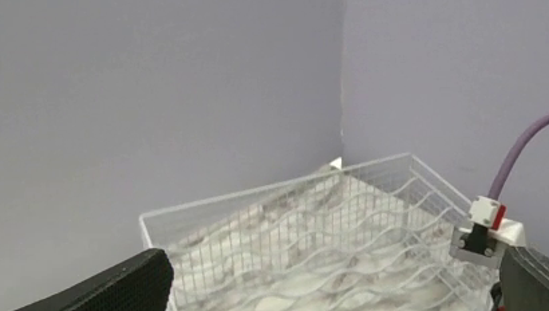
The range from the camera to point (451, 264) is 80.8 cm.
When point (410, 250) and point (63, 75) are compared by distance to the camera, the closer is point (63, 75).
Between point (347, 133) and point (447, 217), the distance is 26.5 cm.
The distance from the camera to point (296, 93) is 97.3 cm.
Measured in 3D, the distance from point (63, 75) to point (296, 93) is 38.6 cm.
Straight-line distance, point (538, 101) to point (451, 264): 26.2 cm.
